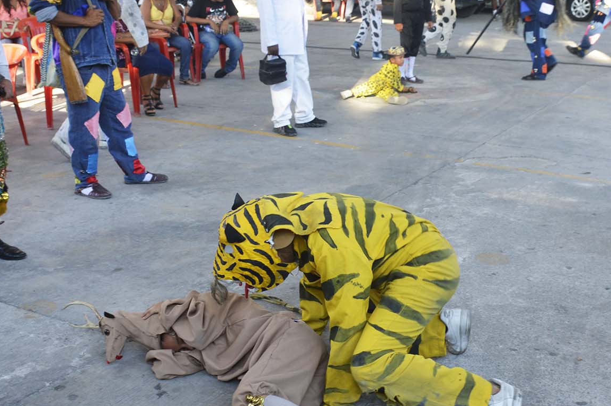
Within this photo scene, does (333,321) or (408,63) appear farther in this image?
(408,63)

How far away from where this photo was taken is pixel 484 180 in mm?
6050

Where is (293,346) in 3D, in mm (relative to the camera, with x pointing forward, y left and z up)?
(3078, 46, -559)

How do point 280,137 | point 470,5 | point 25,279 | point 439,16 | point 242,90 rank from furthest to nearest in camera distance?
point 470,5
point 439,16
point 242,90
point 280,137
point 25,279

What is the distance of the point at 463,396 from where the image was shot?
2916mm

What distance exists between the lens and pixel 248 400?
2.87 metres

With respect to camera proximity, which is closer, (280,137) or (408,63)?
(280,137)

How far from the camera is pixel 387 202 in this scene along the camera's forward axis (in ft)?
18.3

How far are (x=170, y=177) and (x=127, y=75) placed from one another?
15.9 feet

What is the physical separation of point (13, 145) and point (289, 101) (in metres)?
2.57

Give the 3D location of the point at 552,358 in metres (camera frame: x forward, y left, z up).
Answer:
(3.48, -1.10, -0.69)

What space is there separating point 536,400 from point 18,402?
2084 mm

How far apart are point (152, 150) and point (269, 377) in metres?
4.51

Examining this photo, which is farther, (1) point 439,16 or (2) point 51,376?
(1) point 439,16

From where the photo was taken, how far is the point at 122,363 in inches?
138

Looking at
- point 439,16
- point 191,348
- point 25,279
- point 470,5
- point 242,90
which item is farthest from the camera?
point 470,5

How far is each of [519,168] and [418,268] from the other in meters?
3.58

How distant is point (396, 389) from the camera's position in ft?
9.52

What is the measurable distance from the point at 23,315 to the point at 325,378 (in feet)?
5.67

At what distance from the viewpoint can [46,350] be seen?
3.62 metres

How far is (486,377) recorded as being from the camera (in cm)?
335

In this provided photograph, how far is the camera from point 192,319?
3357mm

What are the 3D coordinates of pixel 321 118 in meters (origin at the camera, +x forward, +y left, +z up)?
(8.30, -0.17, 0.88)
